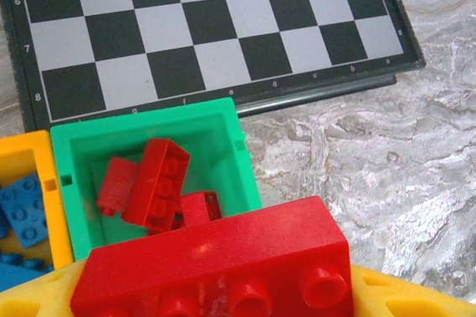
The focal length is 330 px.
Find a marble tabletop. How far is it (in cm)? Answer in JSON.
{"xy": [376, 162], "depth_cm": 33.0}
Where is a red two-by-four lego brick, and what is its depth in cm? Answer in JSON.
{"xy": [217, 267], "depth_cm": 7.3}
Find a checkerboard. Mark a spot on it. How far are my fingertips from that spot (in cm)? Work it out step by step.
Where the fingertips would meet: at (217, 286), depth: about 9.3 cm
Checkerboard: at (208, 28), depth: about 27.6 cm
Forward = object depth - fingertip depth = 27.6 - 9.3 = 18.3 cm
Right of the fingertips: about -0.4 cm
Down from the fingertips: about -14.8 cm
Total distance = sqrt(forward^2 + right^2 + down^2) = sqrt(18.3^2 + (-0.4)^2 + (-14.8)^2) = 23.5 cm
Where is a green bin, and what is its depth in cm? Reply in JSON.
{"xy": [150, 122], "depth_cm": 21.4}
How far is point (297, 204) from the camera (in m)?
0.09
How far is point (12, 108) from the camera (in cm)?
27.3
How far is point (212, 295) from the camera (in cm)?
7.5
